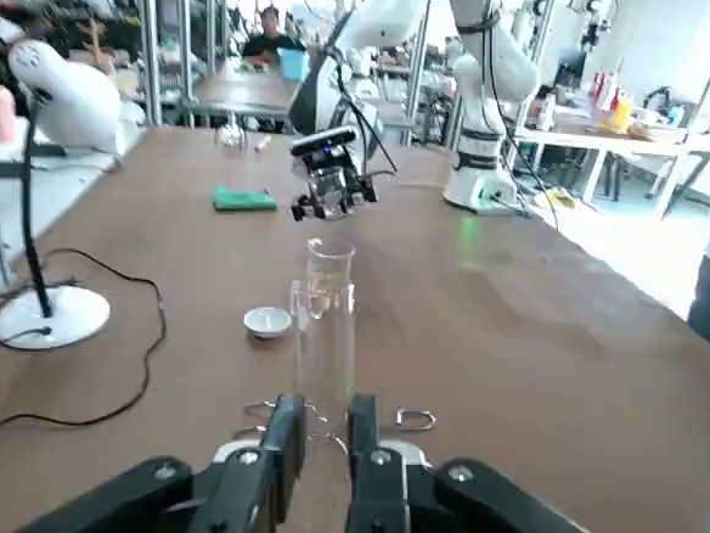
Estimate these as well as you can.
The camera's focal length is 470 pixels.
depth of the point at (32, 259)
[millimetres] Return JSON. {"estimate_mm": 574}
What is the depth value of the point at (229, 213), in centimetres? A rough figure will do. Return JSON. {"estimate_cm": 109}
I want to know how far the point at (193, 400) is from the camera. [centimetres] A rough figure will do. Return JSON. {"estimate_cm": 56}
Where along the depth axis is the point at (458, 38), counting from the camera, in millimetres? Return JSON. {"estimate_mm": 1108}
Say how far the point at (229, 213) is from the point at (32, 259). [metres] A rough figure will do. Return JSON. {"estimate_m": 0.54}
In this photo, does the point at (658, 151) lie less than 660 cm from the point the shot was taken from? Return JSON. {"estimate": true}
